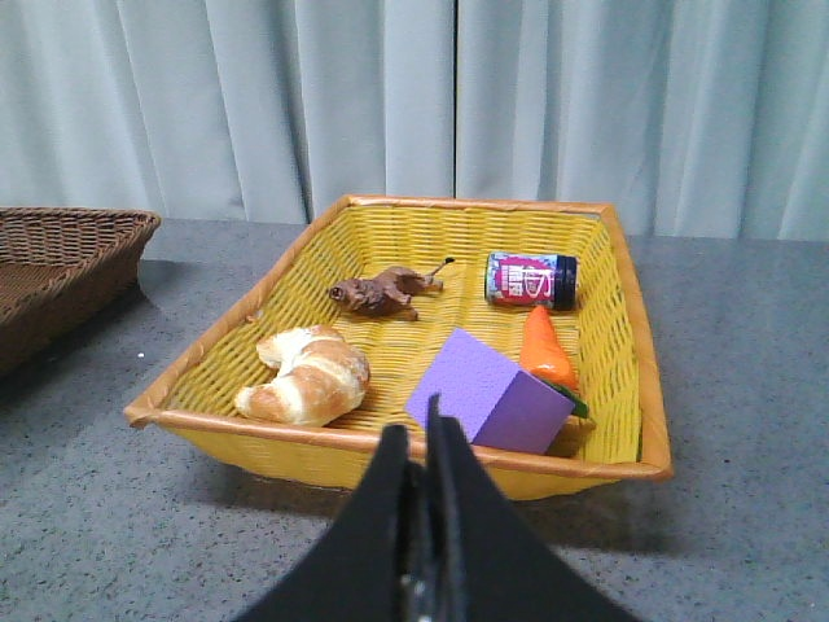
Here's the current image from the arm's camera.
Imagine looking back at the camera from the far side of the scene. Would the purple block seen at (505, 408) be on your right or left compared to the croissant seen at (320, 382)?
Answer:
Left
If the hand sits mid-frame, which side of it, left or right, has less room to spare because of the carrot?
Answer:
Right
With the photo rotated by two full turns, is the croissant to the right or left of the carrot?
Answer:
Left
